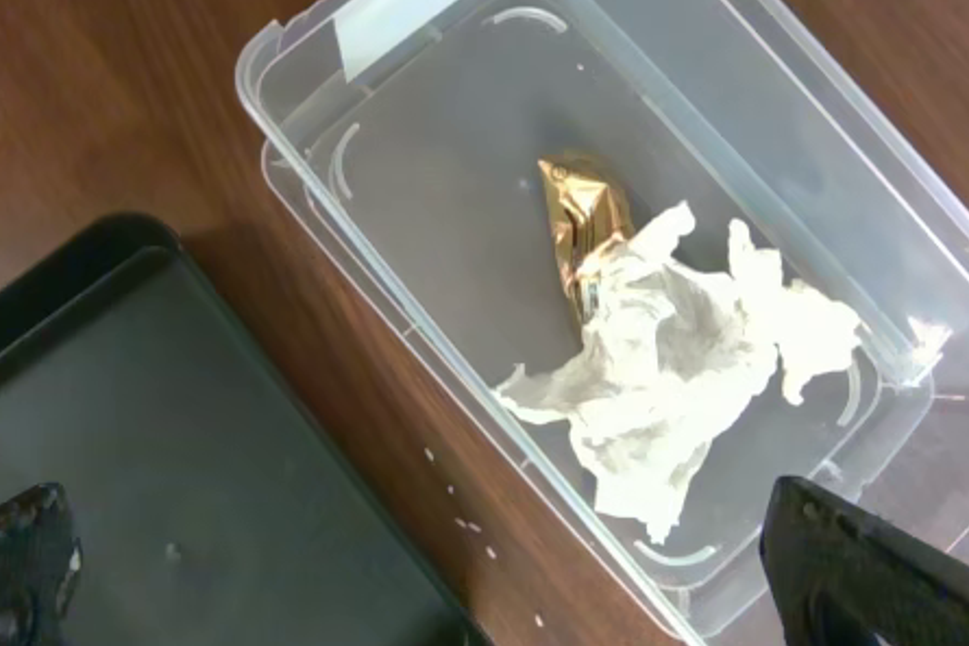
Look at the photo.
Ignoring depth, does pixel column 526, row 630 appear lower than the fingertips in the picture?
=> yep
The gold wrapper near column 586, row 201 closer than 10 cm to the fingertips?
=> nope
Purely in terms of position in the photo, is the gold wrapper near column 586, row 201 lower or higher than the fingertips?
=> higher
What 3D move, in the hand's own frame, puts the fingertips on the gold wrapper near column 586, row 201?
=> 7.5 cm right; 4.5 cm down; 24.2 cm forward
